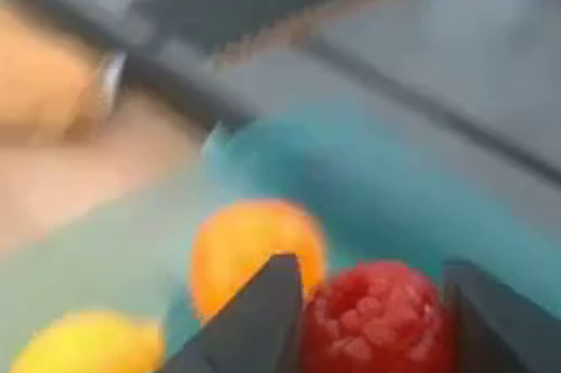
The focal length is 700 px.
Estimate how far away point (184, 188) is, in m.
0.357
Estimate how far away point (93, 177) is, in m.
0.357
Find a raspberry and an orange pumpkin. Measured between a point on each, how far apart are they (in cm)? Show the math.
Raspberry: at (378, 348), depth ≈ 9.3 cm
Orange pumpkin: at (253, 229), depth ≈ 26.7 cm
Difference in the image plane ≈ 2.9 cm
Depth difference = 26.7 - 9.3 = 17.4 cm
Distance = √(difference in the image plane² + depth difference²) = √(2.9² + 17.4²) = 17.6 cm
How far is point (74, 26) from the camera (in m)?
0.441
